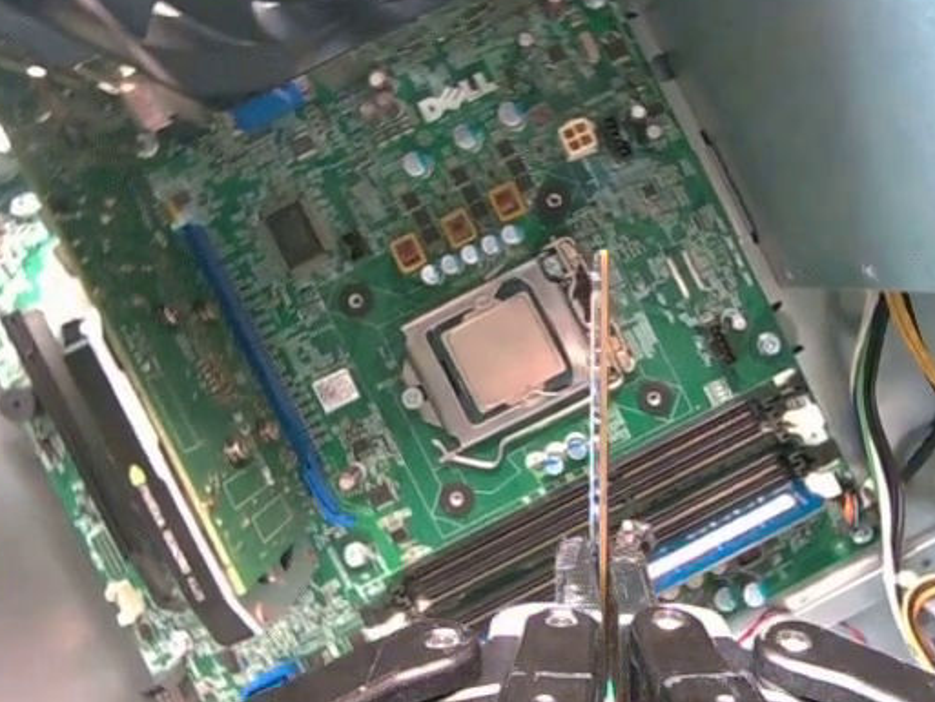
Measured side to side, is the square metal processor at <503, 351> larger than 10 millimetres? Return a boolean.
true

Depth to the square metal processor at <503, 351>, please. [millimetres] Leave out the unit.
240

